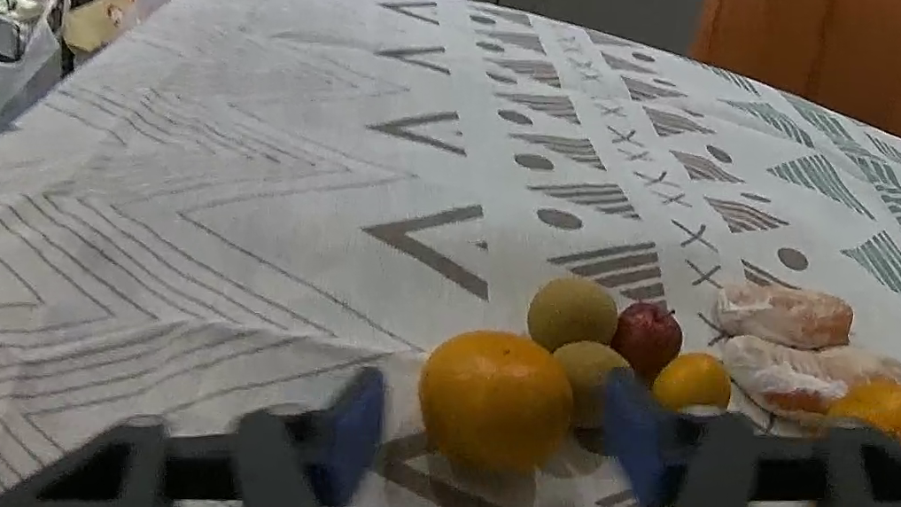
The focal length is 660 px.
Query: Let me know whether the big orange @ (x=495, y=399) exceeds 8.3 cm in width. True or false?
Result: False.
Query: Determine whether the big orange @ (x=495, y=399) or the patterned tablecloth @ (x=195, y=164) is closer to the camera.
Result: The big orange.
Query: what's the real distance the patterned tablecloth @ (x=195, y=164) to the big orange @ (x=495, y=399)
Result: 14.7 cm.
